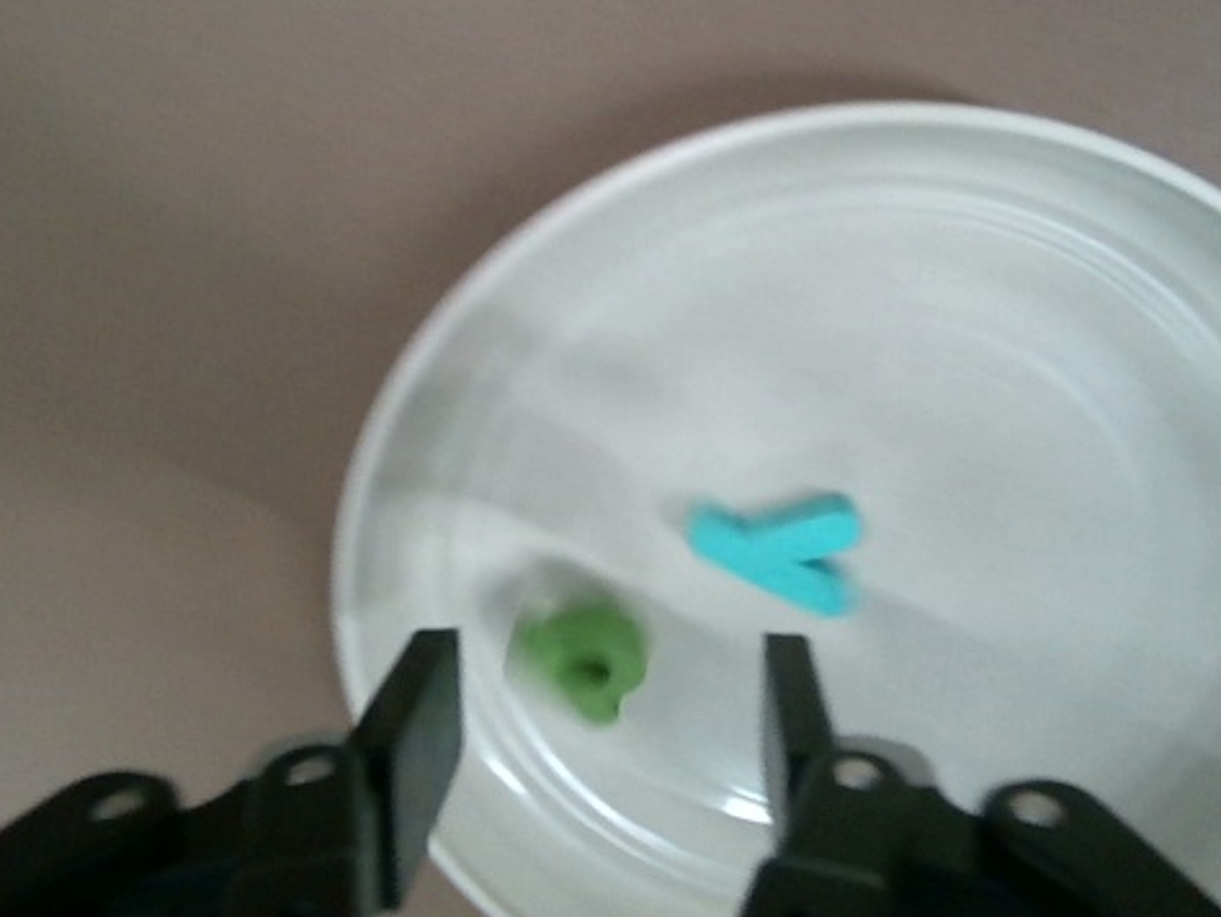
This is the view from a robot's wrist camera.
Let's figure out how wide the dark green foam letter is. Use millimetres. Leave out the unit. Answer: 25
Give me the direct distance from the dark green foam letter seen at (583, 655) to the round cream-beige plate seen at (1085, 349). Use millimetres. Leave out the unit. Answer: 115
